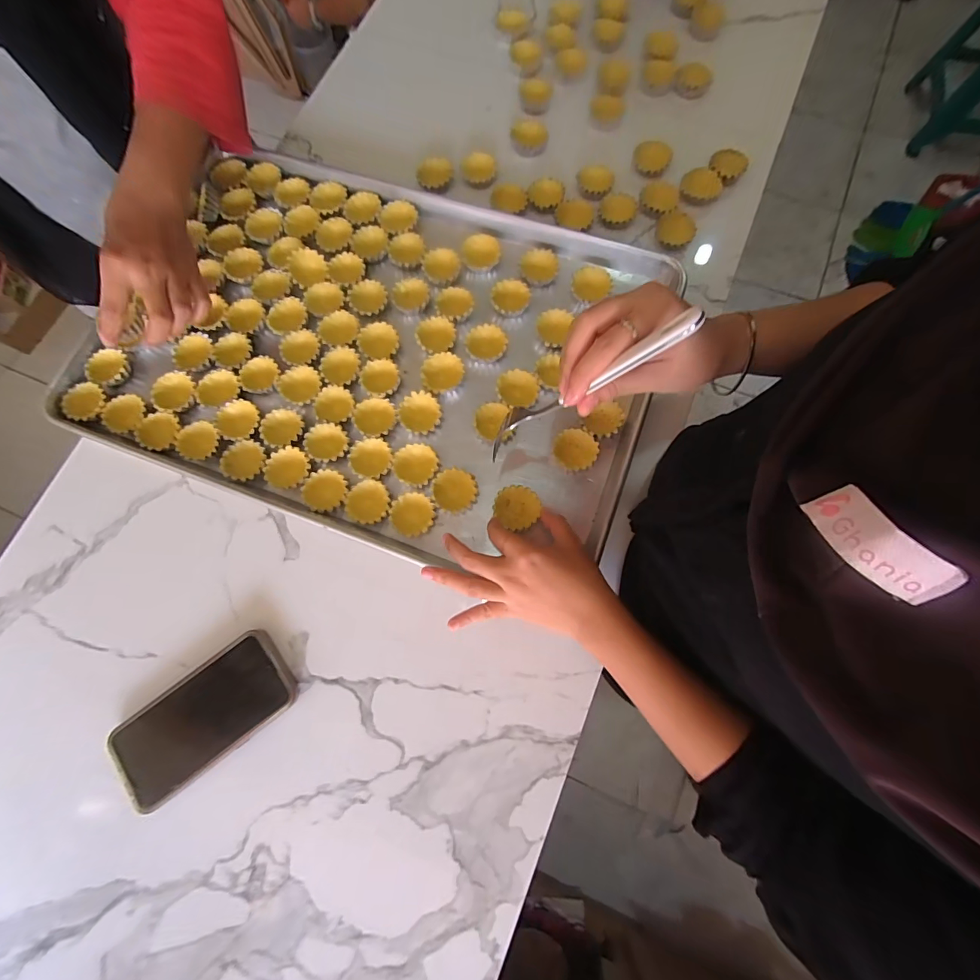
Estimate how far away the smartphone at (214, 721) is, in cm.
39.3
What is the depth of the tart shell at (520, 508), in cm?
42.8
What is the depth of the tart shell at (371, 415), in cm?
46.1
